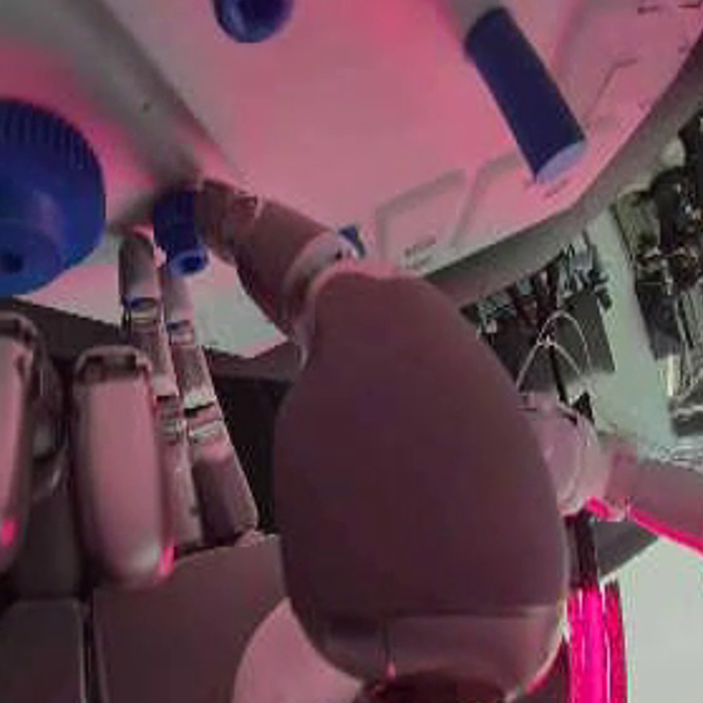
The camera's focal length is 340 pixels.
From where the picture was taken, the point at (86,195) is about 6.7 cm away.
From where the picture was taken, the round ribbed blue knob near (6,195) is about 4.6 cm away.
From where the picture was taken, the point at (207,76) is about 7.1 cm away.
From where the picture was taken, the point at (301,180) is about 13.0 cm away.
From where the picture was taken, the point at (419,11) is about 7.9 cm away.
